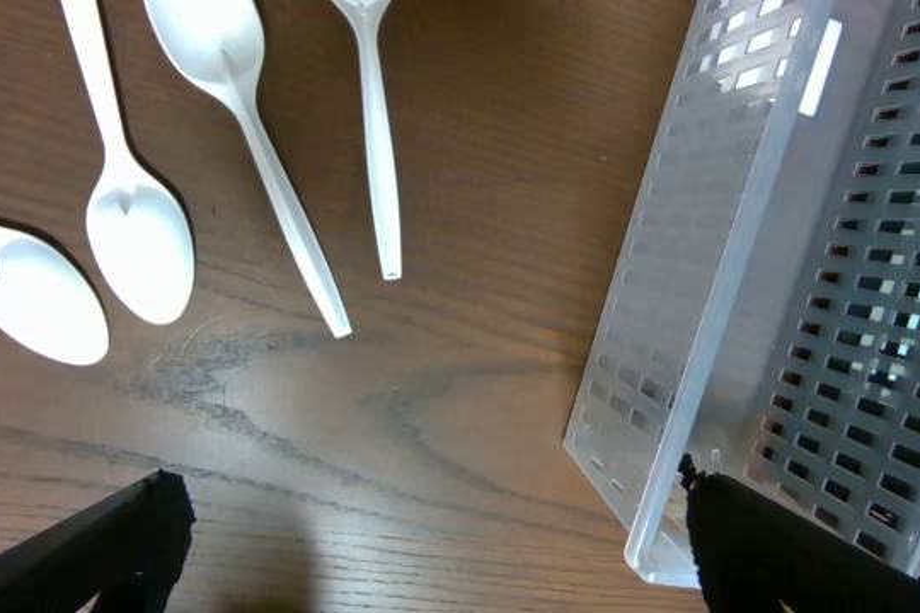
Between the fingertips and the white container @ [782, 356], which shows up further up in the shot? The white container @ [782, 356]
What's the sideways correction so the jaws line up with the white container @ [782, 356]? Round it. 7 inches to the right
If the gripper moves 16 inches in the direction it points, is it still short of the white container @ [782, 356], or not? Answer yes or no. No
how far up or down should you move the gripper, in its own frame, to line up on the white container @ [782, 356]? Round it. 3 inches down
